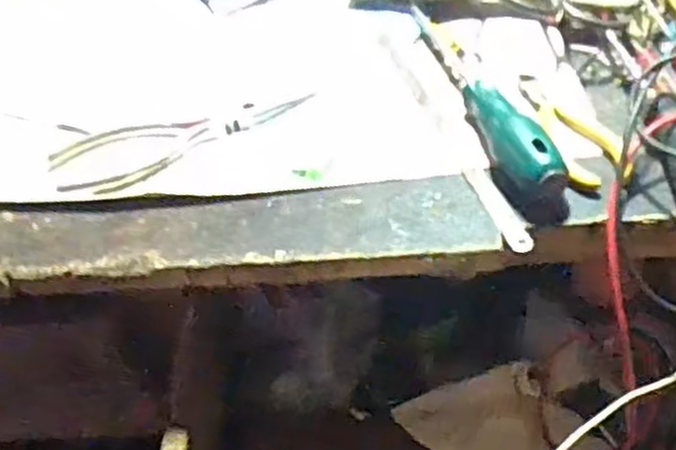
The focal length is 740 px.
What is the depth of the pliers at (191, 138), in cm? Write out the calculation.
Opposite edges: (47, 157), (312, 100)
Actual size parallel to the image plane ≈ 15.8 cm
Size in the image = √((312 − 47)² + (157 − 100)²) = 271 px
Depth = focal length × actual size ÷ size in the image = 740 × 15.8 ÷ 271 = 43.1 cm
